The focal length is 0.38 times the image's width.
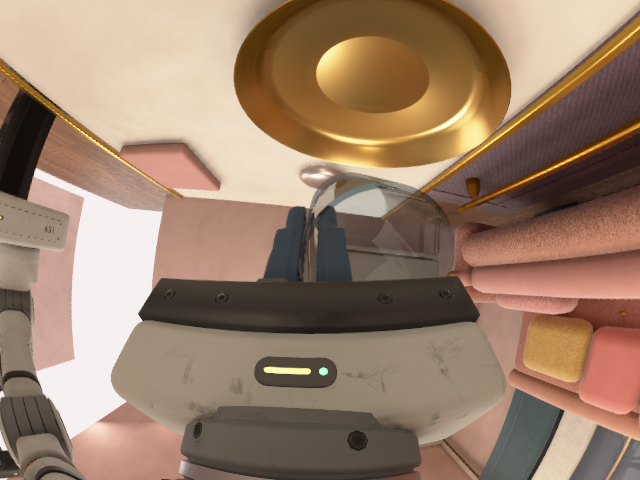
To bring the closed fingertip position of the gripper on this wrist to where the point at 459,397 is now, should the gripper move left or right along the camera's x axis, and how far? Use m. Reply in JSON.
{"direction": "right", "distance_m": 0.037}

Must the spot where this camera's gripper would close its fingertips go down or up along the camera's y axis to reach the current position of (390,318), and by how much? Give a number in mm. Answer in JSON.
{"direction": "down", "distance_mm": 36}

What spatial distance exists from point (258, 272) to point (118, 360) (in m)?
2.51

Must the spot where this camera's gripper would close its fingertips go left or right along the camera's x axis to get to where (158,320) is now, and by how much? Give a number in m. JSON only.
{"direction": "left", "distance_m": 0.047}

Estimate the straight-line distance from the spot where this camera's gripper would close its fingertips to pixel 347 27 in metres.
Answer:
0.19

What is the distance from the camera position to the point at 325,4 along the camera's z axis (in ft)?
0.45

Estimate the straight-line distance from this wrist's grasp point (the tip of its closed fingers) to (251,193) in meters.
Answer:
0.67

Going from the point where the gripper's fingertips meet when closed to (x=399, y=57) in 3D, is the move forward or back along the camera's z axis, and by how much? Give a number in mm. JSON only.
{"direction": "forward", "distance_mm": 36}

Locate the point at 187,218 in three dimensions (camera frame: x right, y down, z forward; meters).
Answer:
(-1.499, -0.243, 2.499)

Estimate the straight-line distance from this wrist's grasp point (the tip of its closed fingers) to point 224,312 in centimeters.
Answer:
10.5

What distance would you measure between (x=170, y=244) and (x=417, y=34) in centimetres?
292.0

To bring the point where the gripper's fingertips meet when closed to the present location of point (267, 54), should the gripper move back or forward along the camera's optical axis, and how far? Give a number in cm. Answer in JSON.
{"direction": "forward", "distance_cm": 3.7}

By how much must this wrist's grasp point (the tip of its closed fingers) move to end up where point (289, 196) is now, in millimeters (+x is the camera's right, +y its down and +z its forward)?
(-93, -126, 614)

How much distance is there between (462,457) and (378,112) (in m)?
3.59

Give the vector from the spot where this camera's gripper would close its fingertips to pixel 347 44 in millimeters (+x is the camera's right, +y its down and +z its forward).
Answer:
(33, -185, 31)

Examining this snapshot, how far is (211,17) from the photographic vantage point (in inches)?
6.25

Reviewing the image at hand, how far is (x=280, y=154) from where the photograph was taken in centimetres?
48.6

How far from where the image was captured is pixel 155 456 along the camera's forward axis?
4.791 ft

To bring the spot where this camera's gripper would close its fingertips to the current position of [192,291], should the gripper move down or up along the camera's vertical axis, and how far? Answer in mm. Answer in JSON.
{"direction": "down", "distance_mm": 31}

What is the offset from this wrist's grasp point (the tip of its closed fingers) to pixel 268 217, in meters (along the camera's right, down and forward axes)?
(-0.540, -0.224, 2.391)
